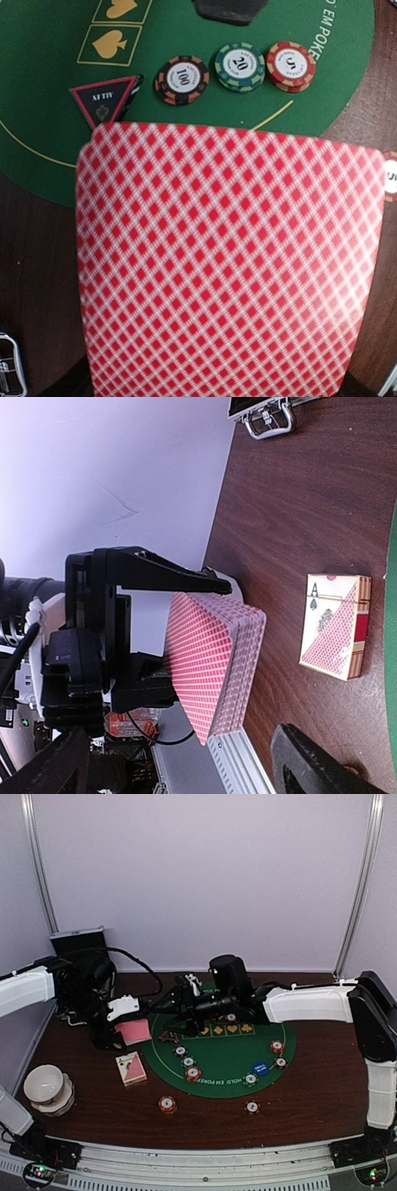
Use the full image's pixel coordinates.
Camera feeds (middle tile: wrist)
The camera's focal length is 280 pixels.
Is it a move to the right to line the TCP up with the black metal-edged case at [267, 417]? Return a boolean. True
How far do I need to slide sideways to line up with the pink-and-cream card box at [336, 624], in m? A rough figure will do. 0.14 m right.
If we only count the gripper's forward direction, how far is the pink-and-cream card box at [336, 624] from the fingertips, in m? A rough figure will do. 0.13 m.
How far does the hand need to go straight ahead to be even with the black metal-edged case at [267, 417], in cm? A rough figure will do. 32 cm.
